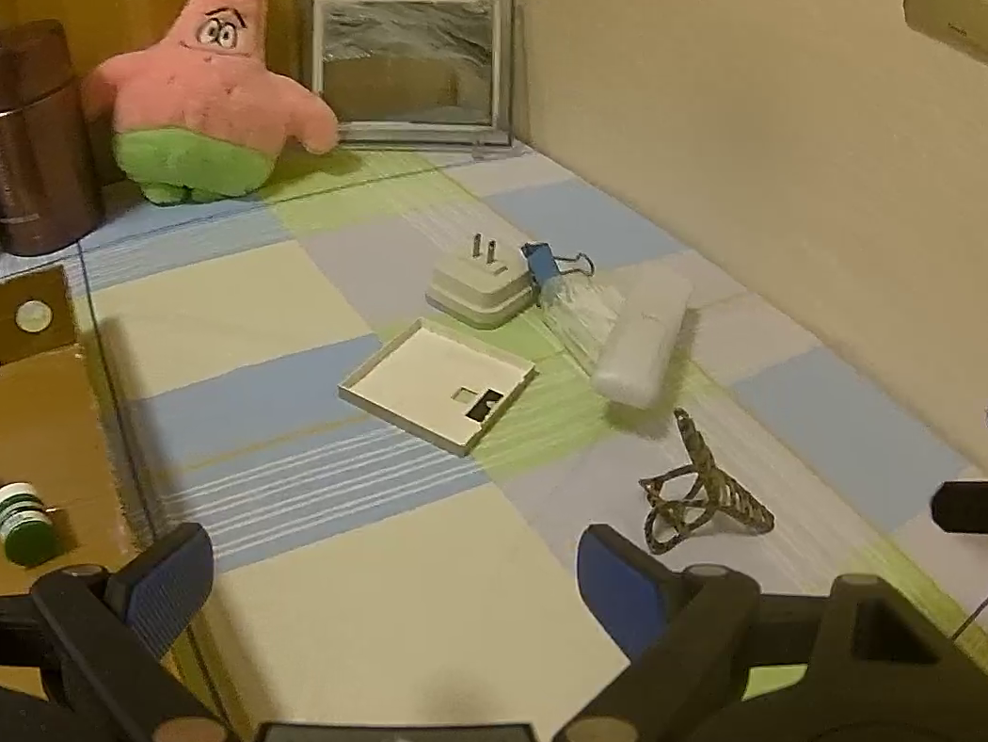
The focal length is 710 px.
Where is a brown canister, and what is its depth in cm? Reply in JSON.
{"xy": [26, 138], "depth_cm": 50.3}
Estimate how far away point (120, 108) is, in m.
0.553
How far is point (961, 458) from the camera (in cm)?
35.3
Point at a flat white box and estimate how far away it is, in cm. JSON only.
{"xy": [436, 395], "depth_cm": 41.2}
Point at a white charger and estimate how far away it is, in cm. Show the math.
Position in the image: (480, 284)
Edges: (434, 264), (534, 303)
Size in the image = √((534 − 434)² + (303 − 264)²) = 107 px
Actual size ≈ 7.3 cm
Depth = focal length × actual size ÷ size in the image = 710 × 7.3 ÷ 107 = 48.4 cm
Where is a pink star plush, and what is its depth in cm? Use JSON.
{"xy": [205, 91], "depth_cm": 53.6}
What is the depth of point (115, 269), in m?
0.531
